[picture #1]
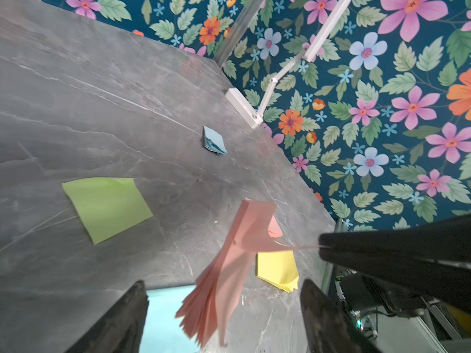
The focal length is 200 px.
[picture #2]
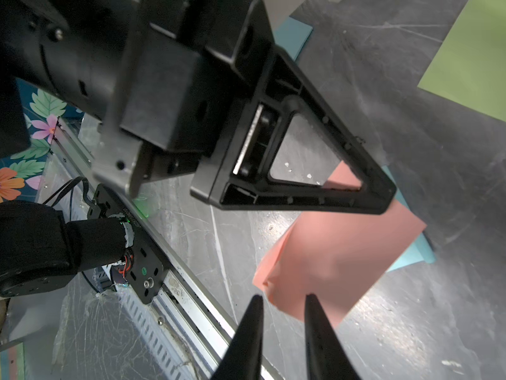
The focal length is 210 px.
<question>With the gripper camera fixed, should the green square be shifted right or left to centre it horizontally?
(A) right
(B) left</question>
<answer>B</answer>
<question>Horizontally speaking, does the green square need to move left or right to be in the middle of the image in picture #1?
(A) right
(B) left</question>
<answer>A</answer>
